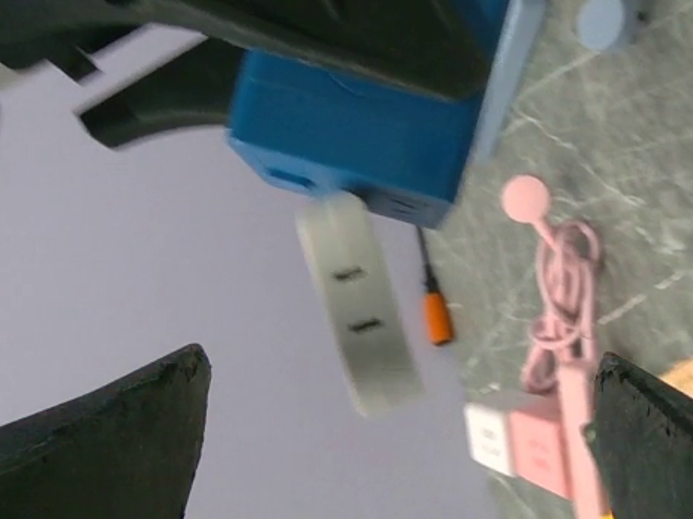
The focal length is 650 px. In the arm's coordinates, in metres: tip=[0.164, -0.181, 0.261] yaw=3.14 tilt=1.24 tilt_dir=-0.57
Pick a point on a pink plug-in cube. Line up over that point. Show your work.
Pink plug-in cube: at (538, 441)
Going straight down, the gripper lands at: (401, 363)
Error right in the image ≈ -0.238 m, after correcting for the viewing angle (in raw pixels, the point is right of the landing spot)
Error up in the image ≈ -0.215 m
Image right, in the arm's axes = (cos(yaw), sin(yaw)) = (cos(3.14), sin(3.14)) = (-1.000, 0.002)
Image up, in the arm's axes = (-sin(yaw), cos(yaw)) = (-0.002, -1.000)
Move = error right × image right + error up × image up = -0.238 × (-1.000, 0.002) + (-0.215) × (-0.002, -1.000) = (0.238, 0.215) m
Target = tip + move = (0.164, -0.181) + (0.238, 0.215) = (0.402, 0.034) m
Distance to move = √(0.238² + 0.215²) = 0.321 m
Already lined up (within 0.02 m)? 0.321 ≥ 0.02, so no
